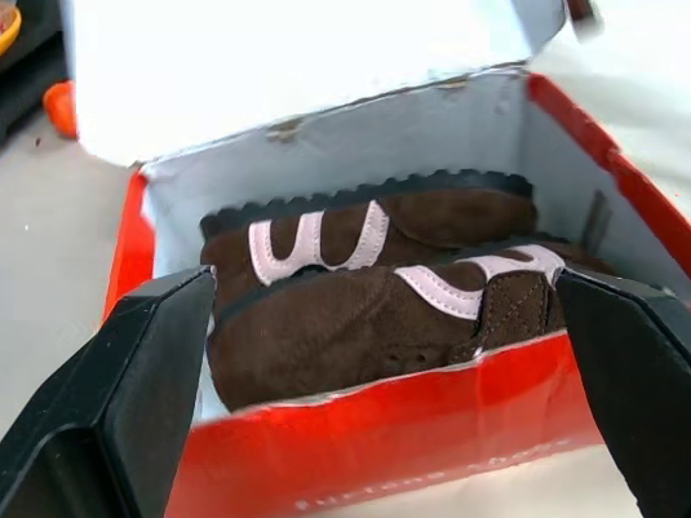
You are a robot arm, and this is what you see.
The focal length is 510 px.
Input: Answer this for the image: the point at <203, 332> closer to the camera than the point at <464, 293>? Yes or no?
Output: yes
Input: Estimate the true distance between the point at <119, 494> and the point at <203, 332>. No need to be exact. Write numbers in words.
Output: four centimetres
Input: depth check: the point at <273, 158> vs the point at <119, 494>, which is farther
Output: the point at <273, 158>
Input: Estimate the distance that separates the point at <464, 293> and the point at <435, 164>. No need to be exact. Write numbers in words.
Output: ten centimetres
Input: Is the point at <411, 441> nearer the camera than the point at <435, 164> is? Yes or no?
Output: yes
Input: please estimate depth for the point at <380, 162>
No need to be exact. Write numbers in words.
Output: twenty-four centimetres
